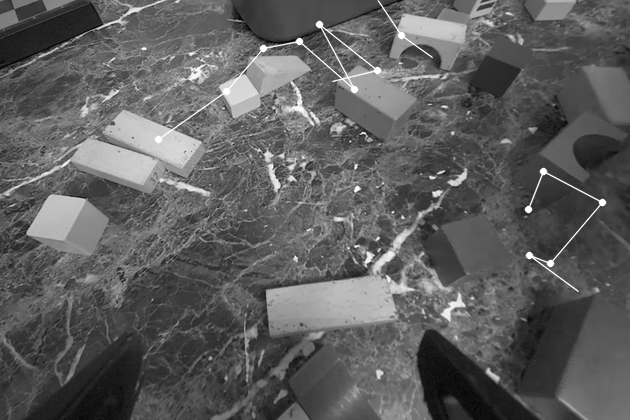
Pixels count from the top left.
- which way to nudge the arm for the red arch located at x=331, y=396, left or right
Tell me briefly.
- From what I can see, right.
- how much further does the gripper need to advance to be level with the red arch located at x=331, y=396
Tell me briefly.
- 2.2 centimeters more.
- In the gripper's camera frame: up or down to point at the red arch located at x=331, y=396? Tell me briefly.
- Down from the camera's view.
